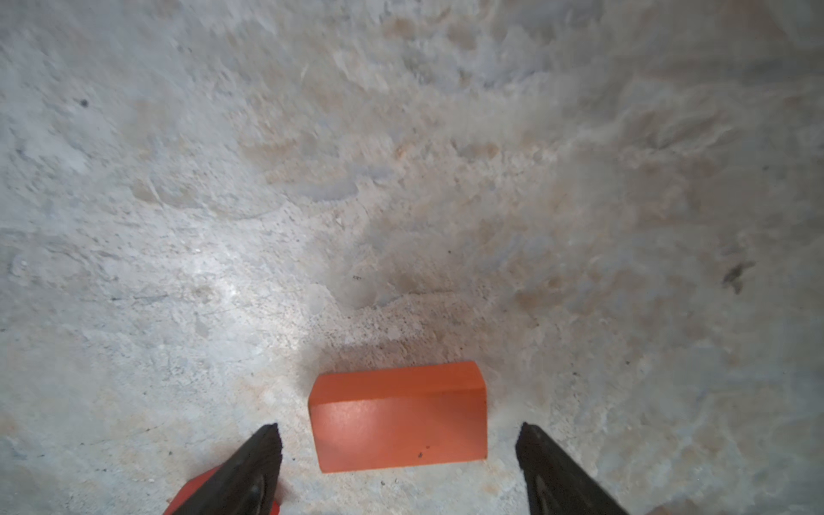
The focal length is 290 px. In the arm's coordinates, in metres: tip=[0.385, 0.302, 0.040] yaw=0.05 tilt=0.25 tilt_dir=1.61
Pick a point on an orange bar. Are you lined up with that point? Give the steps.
Orange bar: at (399, 416)
Where the gripper would land: (394, 434)
Offset right in the picture ≈ 0.002 m
Offset up in the picture ≈ 0.007 m
Picture right, in the arm's axes = (cos(yaw), sin(yaw)) = (cos(0.05), sin(0.05)) = (0.999, 0.050)
Picture up, in the arm's axes = (-sin(yaw), cos(yaw)) = (-0.050, 0.999)
Move = offset right · picture right + offset up · picture up = 0.002 · (0.999, 0.050) + 0.007 · (-0.050, 0.999) = (0.002, 0.007) m
New position = tip + move = (0.385, 0.302) + (0.002, 0.007) = (0.387, 0.309) m
Distance to move = √(0.002² + 0.007²) = 0.007 m
Lined up (within 0.02 m)? 0.007 < 0.02, so yes
